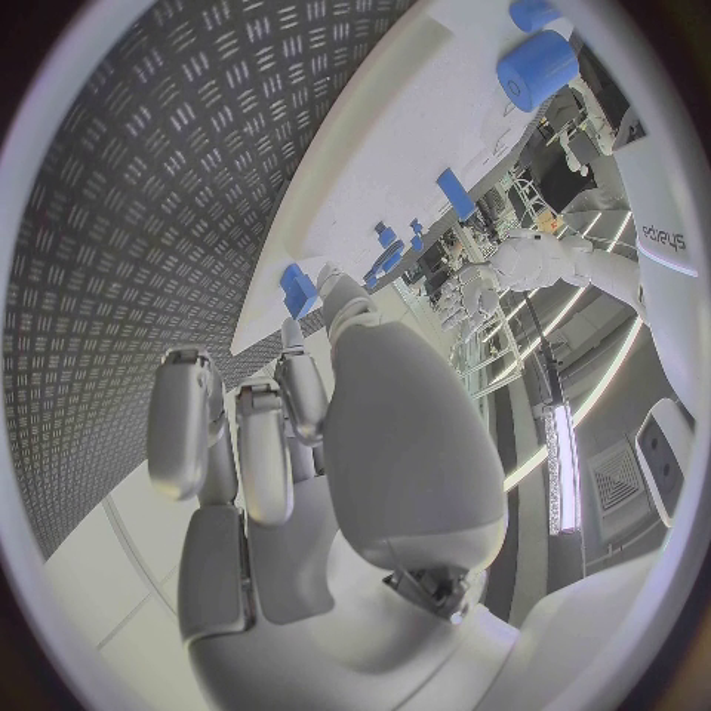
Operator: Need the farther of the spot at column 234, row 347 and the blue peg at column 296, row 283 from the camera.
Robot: spot at column 234, row 347
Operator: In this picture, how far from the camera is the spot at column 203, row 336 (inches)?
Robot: 5.0
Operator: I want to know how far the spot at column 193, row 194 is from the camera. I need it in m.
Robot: 0.051
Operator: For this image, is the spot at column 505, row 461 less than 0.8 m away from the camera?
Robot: no
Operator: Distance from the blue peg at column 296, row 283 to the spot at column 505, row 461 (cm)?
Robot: 288.2
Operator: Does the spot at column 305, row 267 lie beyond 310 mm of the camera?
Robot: no
